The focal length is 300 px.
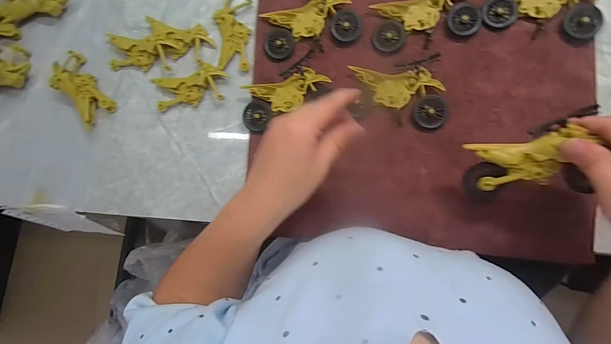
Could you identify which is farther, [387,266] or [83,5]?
[83,5]

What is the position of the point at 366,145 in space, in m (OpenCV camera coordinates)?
(0.072, -0.031, 0.356)

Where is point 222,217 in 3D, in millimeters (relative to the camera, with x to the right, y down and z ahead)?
(-79, 43, 288)

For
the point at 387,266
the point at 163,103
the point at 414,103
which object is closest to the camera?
the point at 387,266

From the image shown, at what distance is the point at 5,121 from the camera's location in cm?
44.2

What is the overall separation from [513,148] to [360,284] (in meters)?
0.19

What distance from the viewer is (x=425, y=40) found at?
0.35 metres

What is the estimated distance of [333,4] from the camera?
1.206 feet

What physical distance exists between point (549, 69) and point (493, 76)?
0.06 metres

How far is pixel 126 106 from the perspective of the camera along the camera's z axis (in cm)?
41.4

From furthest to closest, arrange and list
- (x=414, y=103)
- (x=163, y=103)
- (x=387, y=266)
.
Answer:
(x=163, y=103) > (x=414, y=103) > (x=387, y=266)

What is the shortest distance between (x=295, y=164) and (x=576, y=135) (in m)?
0.24

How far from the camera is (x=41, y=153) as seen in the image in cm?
43.1

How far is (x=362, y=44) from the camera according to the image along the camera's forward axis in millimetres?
365

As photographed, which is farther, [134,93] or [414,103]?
[134,93]

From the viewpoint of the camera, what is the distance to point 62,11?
0.43 m

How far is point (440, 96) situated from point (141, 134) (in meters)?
0.38

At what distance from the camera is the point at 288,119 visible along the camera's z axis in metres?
0.25

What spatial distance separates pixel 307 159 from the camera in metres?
0.25

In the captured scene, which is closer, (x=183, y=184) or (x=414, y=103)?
(x=414, y=103)

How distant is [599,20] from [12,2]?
0.75 metres

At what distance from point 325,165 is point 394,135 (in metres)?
0.12

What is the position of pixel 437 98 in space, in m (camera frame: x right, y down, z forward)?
(0.151, -0.084, 0.346)
